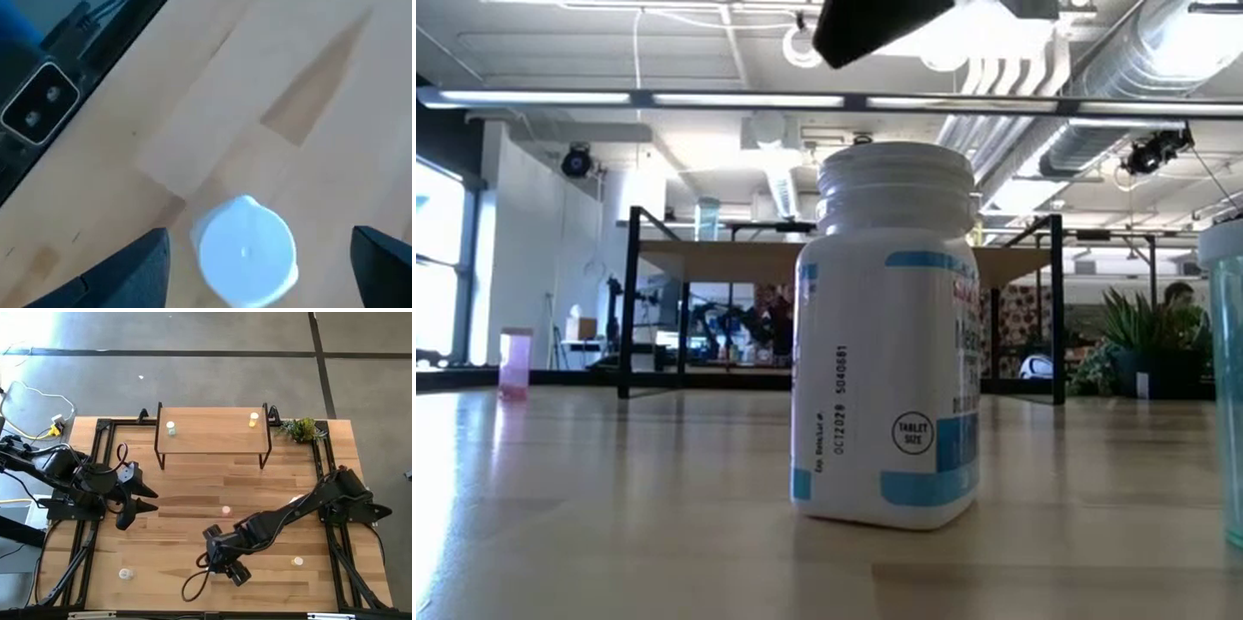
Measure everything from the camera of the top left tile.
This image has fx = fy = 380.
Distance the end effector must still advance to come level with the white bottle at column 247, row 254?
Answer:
Roughly 3.6 centimeters.
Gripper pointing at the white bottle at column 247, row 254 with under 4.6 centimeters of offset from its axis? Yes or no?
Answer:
yes
